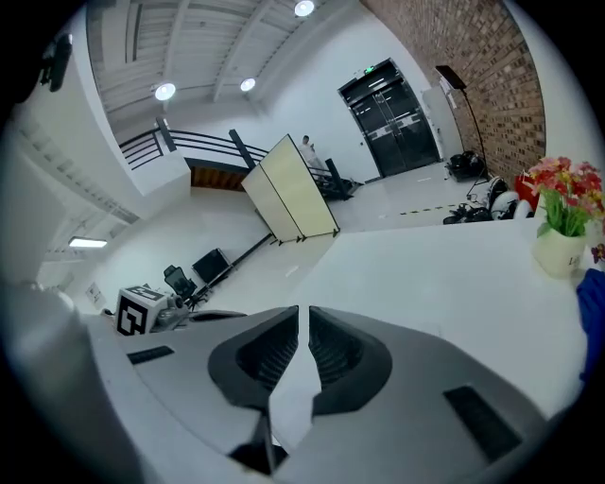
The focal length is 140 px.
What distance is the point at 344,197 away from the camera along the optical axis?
407.1 centimetres

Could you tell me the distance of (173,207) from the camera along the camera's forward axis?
3.027 m

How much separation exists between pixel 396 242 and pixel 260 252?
3.800 meters

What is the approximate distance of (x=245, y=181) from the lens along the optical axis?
3.003 m

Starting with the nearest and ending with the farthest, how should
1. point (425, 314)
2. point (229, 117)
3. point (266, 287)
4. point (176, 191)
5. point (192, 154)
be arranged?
point (425, 314) < point (266, 287) < point (176, 191) < point (192, 154) < point (229, 117)

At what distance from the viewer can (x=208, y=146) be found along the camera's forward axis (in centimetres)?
300.4

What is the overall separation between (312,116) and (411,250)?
18.735 feet

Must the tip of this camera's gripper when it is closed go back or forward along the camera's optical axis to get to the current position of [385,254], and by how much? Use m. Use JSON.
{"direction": "forward", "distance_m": 0.261}

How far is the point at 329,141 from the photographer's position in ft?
14.416

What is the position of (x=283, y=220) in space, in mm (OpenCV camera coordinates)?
(-435, -378, 3127)

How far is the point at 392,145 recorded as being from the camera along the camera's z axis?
3451 mm

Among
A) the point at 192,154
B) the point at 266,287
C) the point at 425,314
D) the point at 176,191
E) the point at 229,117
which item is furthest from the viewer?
the point at 229,117

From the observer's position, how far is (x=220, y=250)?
3.441 meters

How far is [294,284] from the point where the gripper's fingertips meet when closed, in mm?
1877

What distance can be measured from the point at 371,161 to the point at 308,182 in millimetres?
3305

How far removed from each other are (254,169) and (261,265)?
80.15 inches

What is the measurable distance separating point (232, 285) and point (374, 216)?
3213 millimetres

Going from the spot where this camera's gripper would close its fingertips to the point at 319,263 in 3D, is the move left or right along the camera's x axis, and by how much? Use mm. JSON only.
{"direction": "right", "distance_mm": 66}

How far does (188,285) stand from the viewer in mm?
2719

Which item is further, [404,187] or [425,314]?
[404,187]

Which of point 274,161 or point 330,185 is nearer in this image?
point 274,161

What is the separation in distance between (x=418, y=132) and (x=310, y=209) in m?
3.971

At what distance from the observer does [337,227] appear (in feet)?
7.988

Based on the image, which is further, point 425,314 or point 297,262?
point 297,262

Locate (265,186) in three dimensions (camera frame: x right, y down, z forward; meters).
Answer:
(-0.772, -1.051, 2.788)

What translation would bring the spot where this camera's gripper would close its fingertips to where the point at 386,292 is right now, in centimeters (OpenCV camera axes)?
(18.6, 6.5, 16.3)

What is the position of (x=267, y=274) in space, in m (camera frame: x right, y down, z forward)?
(-0.633, 0.674, 2.510)
